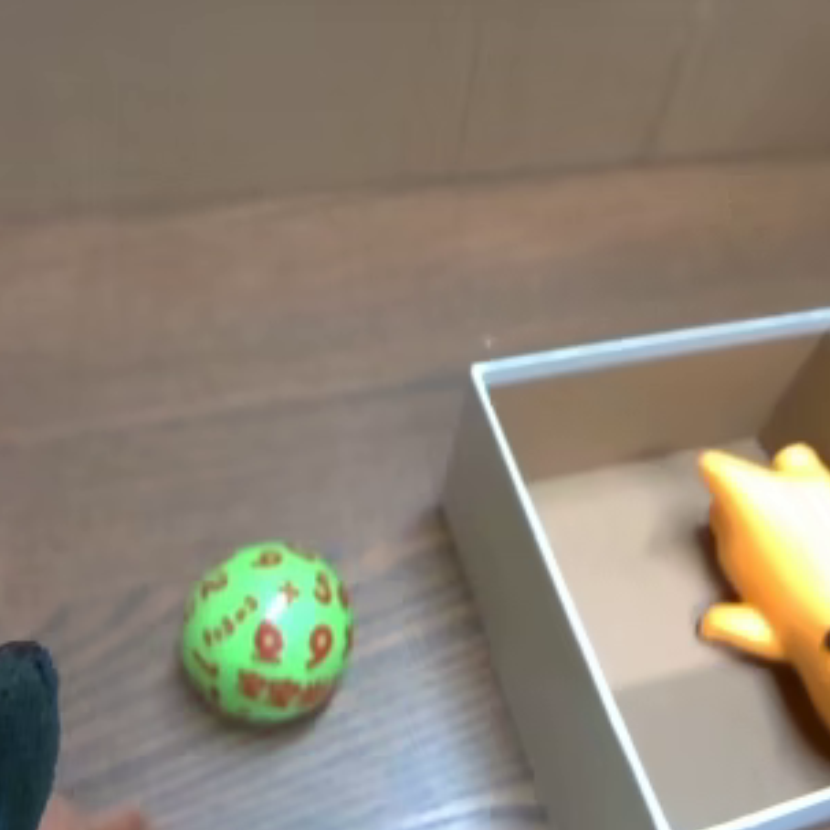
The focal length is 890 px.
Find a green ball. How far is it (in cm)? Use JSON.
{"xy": [267, 642], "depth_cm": 31.5}
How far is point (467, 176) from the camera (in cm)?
59.6
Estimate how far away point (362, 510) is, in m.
0.425
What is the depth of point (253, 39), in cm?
47.2
